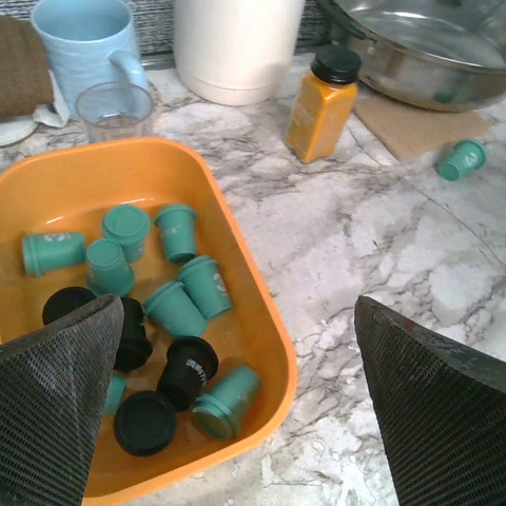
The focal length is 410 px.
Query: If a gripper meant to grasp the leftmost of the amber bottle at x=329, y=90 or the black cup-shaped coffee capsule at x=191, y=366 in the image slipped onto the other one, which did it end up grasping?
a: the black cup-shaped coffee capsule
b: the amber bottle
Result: b: the amber bottle
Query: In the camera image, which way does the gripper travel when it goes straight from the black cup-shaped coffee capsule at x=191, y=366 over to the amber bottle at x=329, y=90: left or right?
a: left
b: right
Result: b: right
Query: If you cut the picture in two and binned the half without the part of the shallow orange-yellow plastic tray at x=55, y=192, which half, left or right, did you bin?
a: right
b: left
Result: a: right
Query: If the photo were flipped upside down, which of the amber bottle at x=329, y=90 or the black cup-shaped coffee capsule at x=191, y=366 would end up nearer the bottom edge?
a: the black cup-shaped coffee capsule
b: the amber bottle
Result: b: the amber bottle
